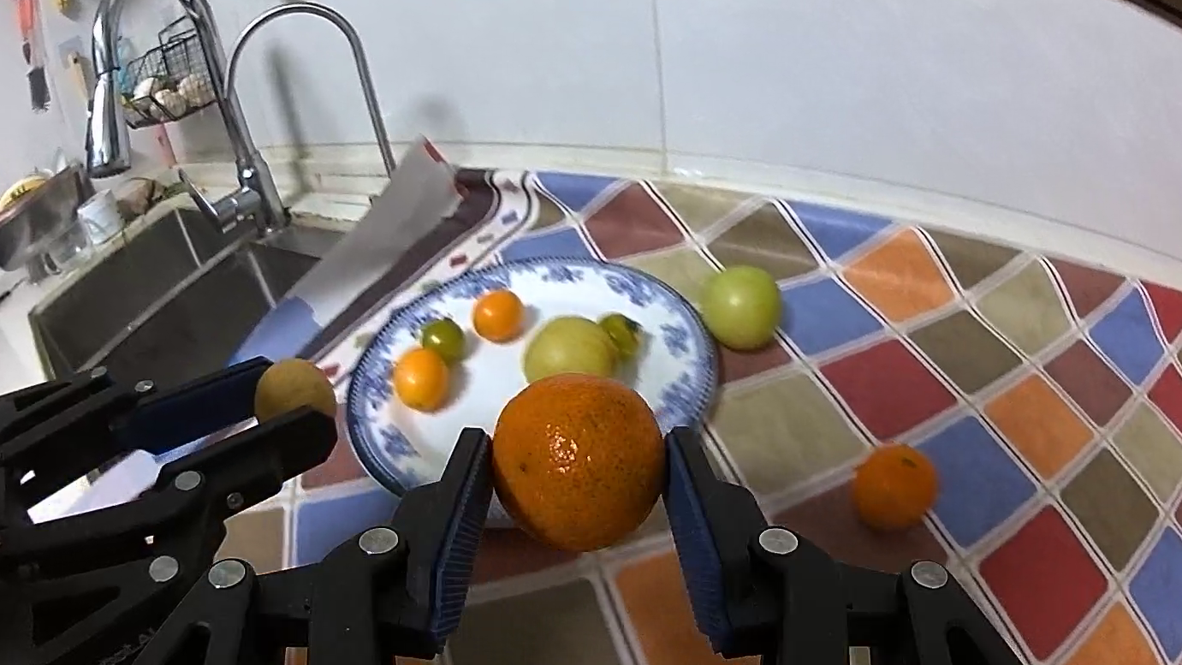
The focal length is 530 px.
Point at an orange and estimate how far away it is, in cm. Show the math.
Position in the image: (576, 442)
Edge pixels: (492, 462), (664, 462)
Apparent size = 664 − 492 = 172 px
Physical size ≈ 3.7 cm
Distance = focal length × physical size / apparent size = 530 × 3.7 / 172 = 11.4 cm
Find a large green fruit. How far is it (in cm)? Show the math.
Position in the image: (742, 306)
Edge pixels: (741, 265), (741, 350)
Apparent size = 350 − 265 = 85 px
Physical size ≈ 4.9 cm
Distance = focal length × physical size / apparent size = 530 × 4.9 / 85 = 30.6 cm
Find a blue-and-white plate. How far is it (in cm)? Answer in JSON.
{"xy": [405, 445], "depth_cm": 26.8}
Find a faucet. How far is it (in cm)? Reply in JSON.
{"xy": [258, 202], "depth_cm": 56.6}
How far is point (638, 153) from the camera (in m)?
0.43
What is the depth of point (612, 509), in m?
0.10
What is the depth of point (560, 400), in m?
0.11
